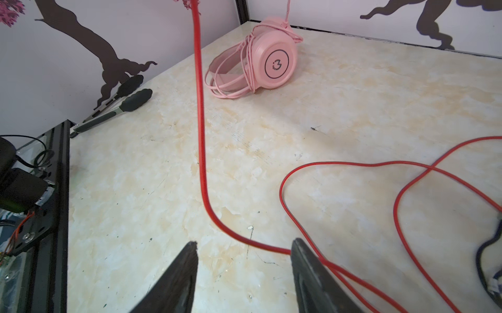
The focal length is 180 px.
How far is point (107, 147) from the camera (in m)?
0.415
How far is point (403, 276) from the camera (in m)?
0.165
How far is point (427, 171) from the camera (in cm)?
21.2
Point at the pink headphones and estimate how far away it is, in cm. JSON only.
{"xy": [271, 62], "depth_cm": 34.0}
